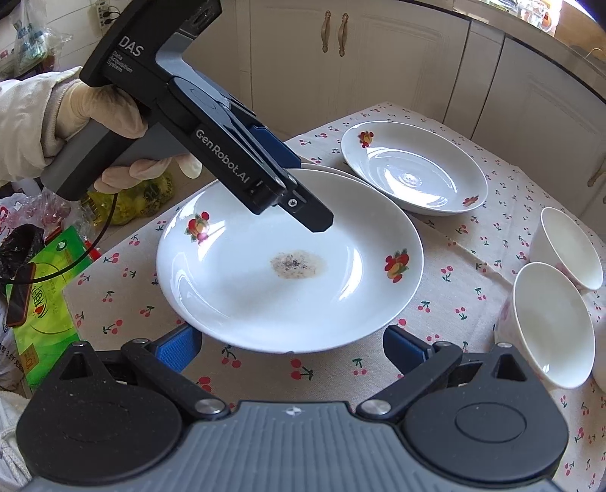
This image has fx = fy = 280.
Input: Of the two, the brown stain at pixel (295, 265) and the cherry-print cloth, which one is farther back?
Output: the cherry-print cloth
